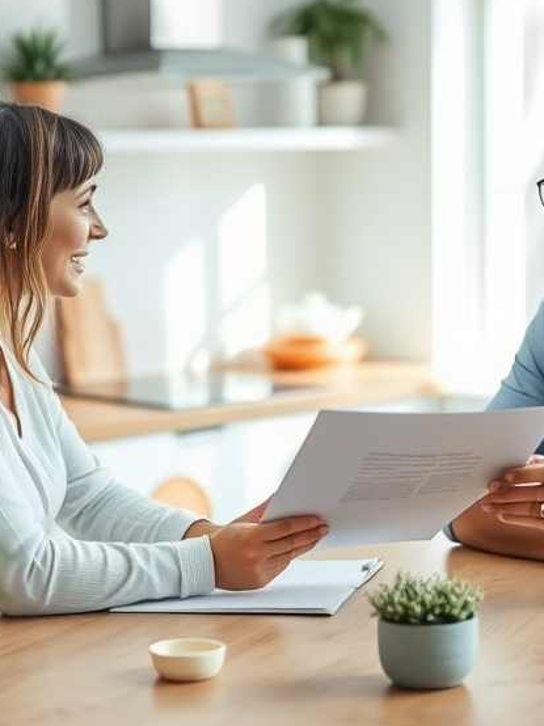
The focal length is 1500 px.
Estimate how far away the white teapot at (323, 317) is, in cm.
456.6
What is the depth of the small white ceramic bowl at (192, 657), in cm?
147.8
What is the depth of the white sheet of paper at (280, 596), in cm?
180.1
